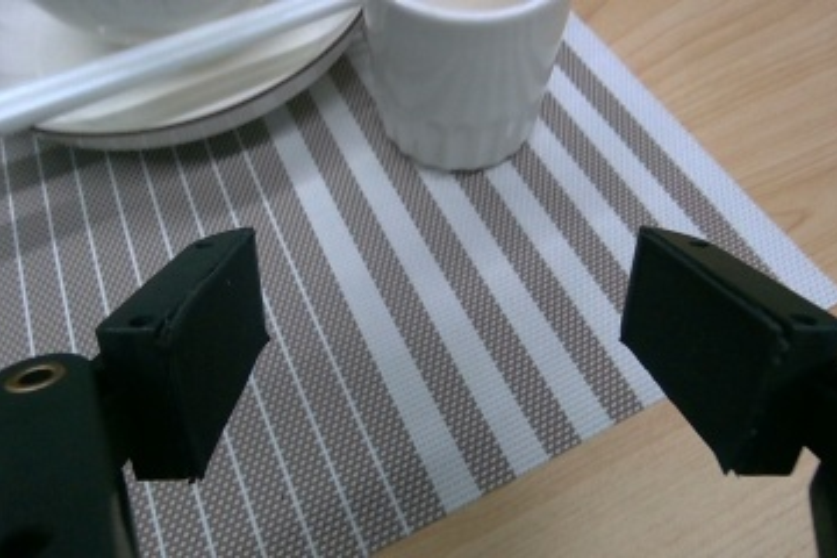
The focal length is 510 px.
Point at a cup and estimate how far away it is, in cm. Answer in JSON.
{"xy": [463, 52], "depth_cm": 14.2}
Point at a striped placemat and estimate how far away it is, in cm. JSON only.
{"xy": [445, 368], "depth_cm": 16.1}
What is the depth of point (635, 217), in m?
0.183
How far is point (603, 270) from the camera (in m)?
0.174
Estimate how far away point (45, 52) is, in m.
0.209
